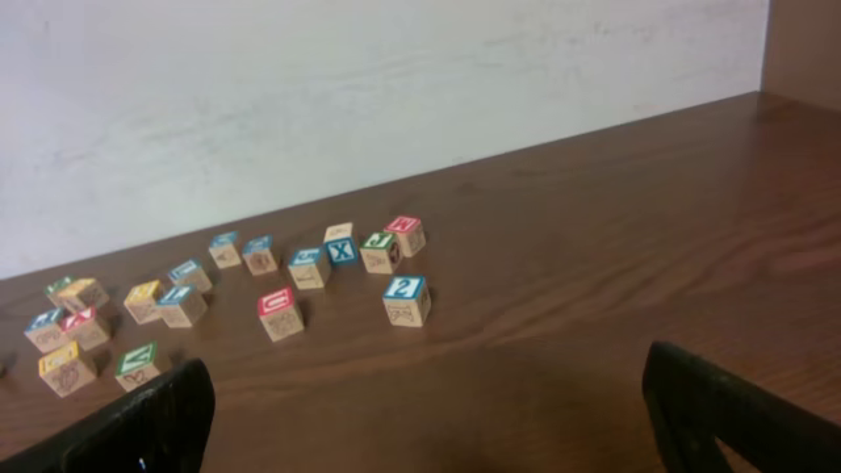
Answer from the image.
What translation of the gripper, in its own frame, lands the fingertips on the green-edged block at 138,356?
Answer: Left by 23.3 cm, then down by 16.9 cm, then forward by 20.5 cm
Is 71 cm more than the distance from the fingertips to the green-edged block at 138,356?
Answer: Yes
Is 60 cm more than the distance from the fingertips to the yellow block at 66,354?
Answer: Yes
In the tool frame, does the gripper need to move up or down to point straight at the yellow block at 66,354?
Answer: Down
